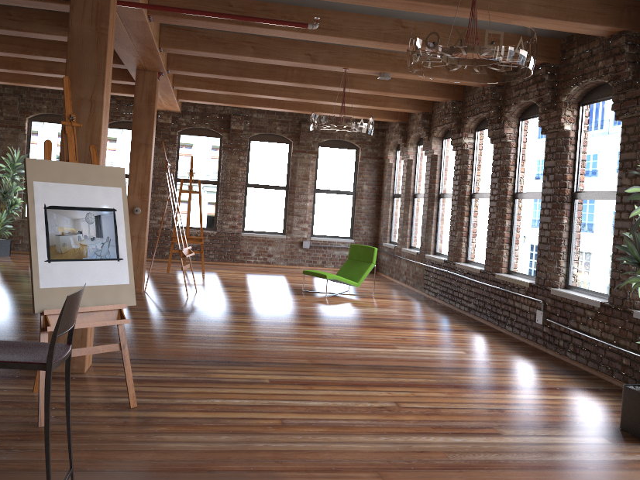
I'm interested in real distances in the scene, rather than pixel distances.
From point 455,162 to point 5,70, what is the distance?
7.06m

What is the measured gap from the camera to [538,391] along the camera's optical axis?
5.65 m

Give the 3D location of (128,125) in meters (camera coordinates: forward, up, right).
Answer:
(14.27, 2.39, -3.97)

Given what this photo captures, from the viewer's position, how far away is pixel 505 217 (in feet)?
28.7

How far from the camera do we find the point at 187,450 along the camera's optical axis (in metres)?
3.87

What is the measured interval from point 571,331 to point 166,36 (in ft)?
18.3

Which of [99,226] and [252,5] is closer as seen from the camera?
[99,226]

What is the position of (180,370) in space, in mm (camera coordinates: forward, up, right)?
(5588, -1043, -1117)

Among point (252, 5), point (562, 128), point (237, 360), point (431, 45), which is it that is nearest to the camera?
point (431, 45)

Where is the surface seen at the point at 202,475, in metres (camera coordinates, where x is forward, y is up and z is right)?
(3.54, -1.19, -0.59)

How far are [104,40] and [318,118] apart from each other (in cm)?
348

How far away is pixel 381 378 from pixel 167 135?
32.1 feet

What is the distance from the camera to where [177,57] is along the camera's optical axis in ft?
31.2

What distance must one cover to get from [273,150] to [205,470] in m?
11.6

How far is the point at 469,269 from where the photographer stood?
9669mm

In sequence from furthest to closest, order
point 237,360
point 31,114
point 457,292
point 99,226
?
point 31,114 > point 457,292 > point 237,360 > point 99,226

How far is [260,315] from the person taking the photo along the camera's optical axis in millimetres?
8467

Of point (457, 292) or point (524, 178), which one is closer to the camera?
point (524, 178)

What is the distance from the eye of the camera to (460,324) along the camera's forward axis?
28.8ft

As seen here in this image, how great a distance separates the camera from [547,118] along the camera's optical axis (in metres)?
7.54

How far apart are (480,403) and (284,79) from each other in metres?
6.04

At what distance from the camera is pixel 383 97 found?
37.7 ft
